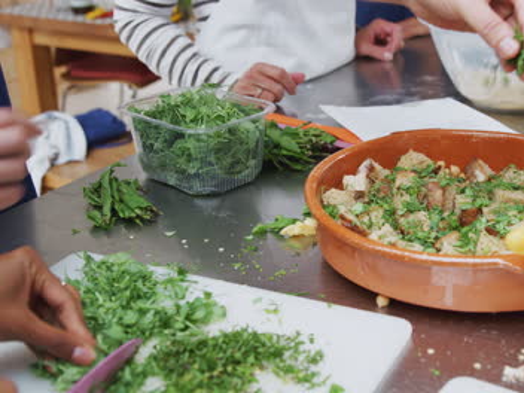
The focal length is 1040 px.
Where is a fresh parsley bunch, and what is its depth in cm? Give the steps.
Position in the image: (198, 140)
Opposite edges: (137, 134), (261, 143)
Size in the image = √((261 − 137)² + (143 − 134)²) = 124 px
Physical size ≈ 14.6 cm
Distance = focal length × physical size / size in the image = 1040 × 14.6 / 124 = 122.5 cm
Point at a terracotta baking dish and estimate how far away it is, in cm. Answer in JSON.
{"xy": [478, 270], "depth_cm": 96.7}
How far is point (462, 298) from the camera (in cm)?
98.8
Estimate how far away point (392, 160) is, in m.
1.218
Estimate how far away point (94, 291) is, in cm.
99.8
